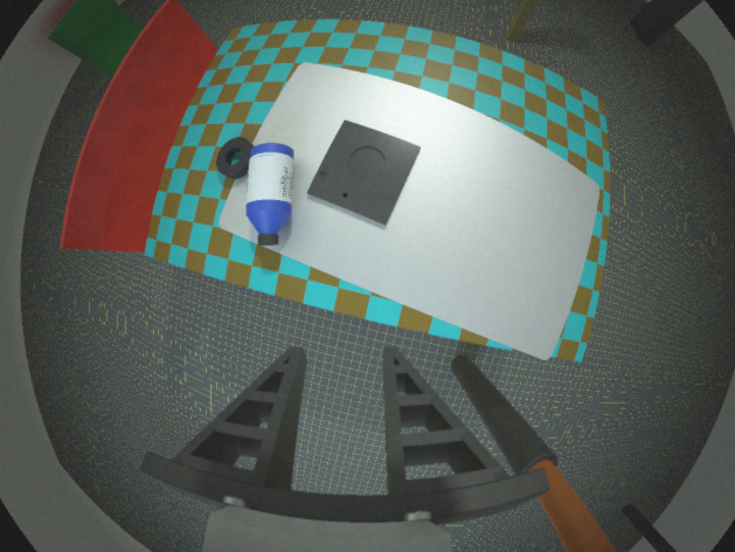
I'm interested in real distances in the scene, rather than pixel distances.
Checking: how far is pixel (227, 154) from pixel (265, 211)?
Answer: 163 millimeters
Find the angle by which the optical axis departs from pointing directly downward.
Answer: 4°
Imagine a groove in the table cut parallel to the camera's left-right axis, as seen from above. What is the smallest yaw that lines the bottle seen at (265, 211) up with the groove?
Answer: 89°
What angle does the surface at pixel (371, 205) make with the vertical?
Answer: 90°
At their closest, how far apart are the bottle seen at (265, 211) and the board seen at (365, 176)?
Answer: 22 millimeters
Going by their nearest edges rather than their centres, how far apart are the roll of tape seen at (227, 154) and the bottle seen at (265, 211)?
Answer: 15 millimeters
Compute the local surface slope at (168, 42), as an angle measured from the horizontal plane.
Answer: 90°
